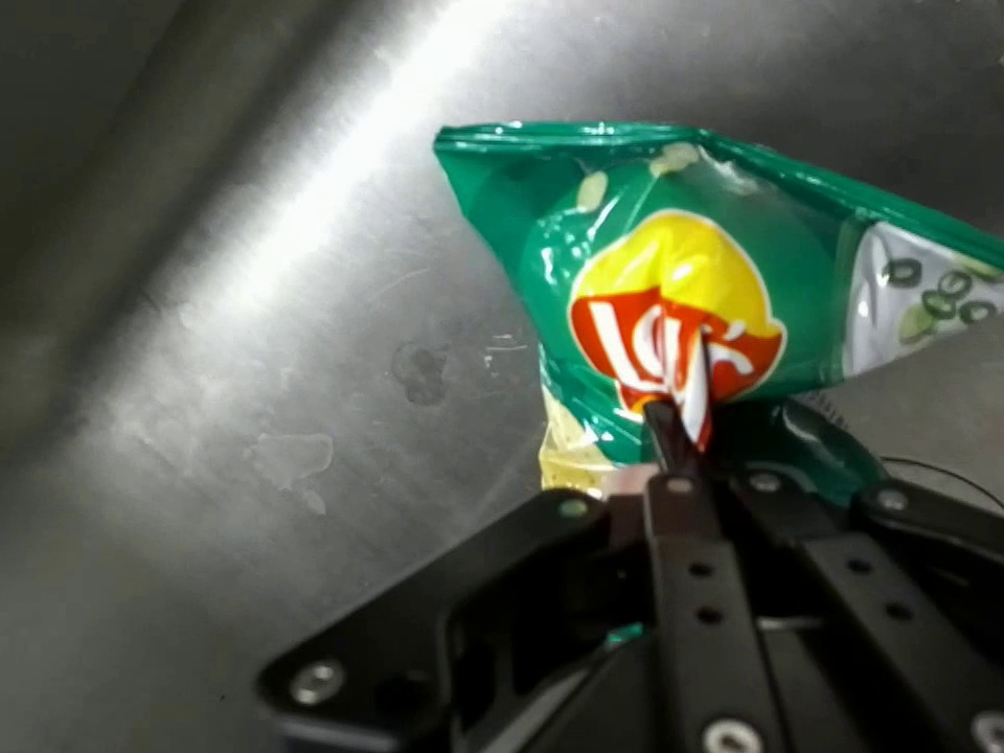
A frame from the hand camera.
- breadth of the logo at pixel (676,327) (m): 0.03
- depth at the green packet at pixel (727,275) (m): 0.14
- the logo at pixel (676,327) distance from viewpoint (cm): 14
